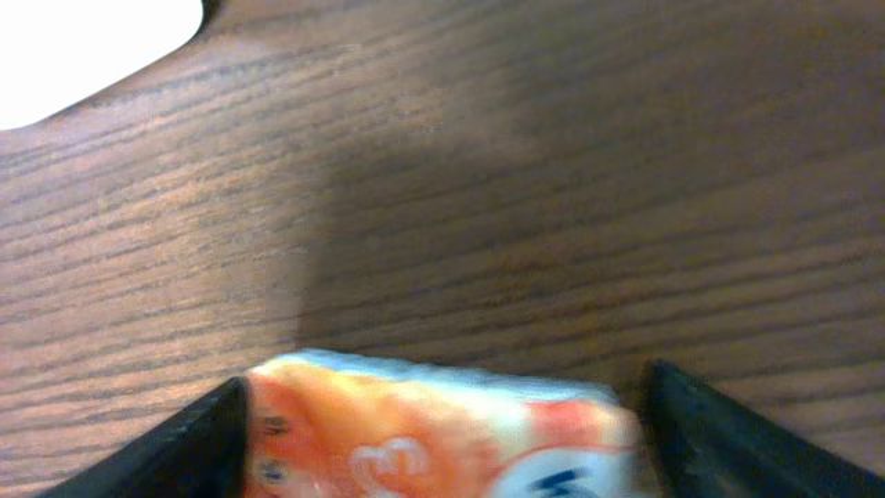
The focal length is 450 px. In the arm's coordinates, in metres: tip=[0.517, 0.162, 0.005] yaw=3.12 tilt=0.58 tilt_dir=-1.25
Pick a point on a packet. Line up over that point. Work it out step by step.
Packet: pixel (376, 428)
Going straight down, the gripper lands at: (437, 411)
Error right in the image ≈ -0.006 m
Error up in the image ≈ 0.001 m
Image right, in the arm's axes = (cos(yaw), sin(yaw)) = (cos(3.12), sin(3.12)) = (-1.000, 0.022)
Image up, in the arm's axes = (-sin(yaw), cos(yaw)) = (-0.022, -1.000)
Move = error right · image right + error up · image up = -0.006 · (-1.000, 0.022) + 0.001 · (-0.022, -1.000) = (0.006, -0.001) m
Target = tip + move = (0.517, 0.162) + (0.006, -0.001) = (0.523, 0.161) m
Distance to move = √(0.006² + (-0.001)²) = 0.006 m
Lined up to begin with (within 0.02 m)? 0.006 < 0.02, so yes
